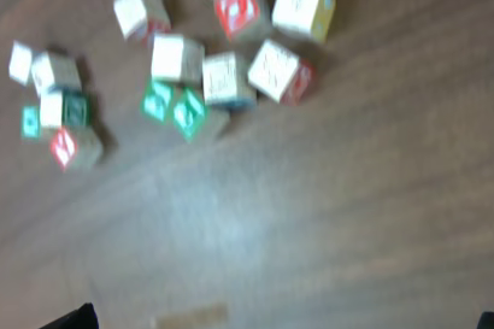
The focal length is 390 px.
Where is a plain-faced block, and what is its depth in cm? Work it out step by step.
Location: (140, 11)
Opposite edges: (118, 23), (162, 5)
Span in pixels = √((162 − 118)² + (23 − 5)²) = 48 px
True span ≈ 4.0 cm
Depth = focal length × true span / span in pixels = 390 × 4.0 / 48 = 32.5 cm
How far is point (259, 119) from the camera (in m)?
0.308
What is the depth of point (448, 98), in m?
0.252
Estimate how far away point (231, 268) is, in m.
0.326
